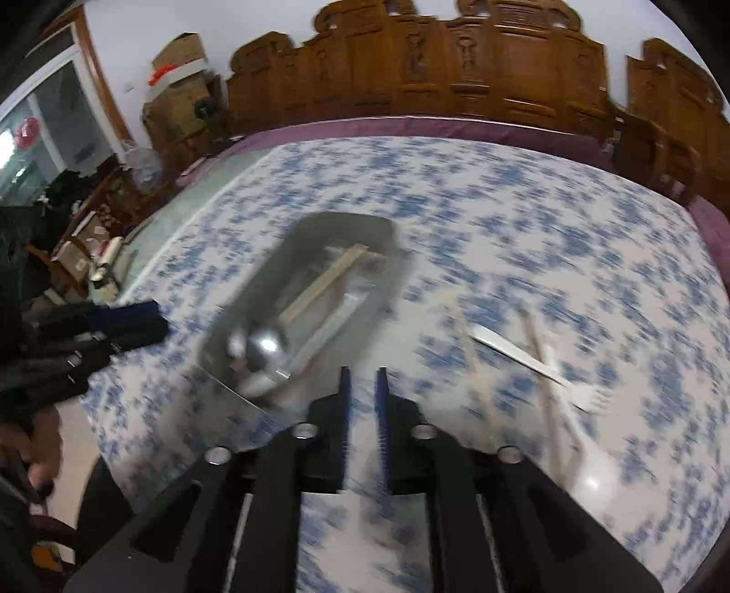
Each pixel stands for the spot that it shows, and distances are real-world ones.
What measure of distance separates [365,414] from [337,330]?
0.087 meters

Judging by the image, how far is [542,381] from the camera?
19.3cm

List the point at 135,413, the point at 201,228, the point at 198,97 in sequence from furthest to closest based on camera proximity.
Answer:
the point at 198,97
the point at 201,228
the point at 135,413

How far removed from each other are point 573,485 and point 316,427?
20.5 cm

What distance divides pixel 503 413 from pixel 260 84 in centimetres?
188.1

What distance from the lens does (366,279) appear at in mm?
296

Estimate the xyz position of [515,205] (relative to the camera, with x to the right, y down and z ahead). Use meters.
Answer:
(0.210, -0.141, 0.330)

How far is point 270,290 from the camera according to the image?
0.951 feet

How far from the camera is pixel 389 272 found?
296 millimetres

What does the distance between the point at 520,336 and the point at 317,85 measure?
4.927 ft

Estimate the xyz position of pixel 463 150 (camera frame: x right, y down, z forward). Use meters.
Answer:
(0.193, -0.302, 0.455)

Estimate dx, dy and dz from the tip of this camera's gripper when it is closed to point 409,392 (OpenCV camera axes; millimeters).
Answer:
(36, 32, 87)

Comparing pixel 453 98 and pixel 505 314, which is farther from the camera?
pixel 453 98

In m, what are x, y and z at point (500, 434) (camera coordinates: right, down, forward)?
(0.103, 0.096, 0.178)

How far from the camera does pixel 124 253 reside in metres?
0.502

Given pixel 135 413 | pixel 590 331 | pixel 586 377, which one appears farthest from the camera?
pixel 135 413

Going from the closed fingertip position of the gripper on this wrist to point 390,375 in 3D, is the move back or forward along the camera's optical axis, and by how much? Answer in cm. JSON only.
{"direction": "forward", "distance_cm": 10.0}

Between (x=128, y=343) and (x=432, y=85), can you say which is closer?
(x=128, y=343)

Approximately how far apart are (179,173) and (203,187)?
43.77 inches

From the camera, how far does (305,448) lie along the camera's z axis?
2.84 inches

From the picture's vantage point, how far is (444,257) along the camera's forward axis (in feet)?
0.975

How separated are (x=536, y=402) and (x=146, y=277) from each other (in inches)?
25.13

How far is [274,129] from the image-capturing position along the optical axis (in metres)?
1.336

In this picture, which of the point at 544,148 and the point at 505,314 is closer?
the point at 505,314

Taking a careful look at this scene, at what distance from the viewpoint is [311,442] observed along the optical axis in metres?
0.074

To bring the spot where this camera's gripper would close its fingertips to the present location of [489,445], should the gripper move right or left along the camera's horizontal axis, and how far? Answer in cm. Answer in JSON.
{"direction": "right", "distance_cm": 9.2}

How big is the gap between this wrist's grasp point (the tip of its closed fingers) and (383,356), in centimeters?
11.4
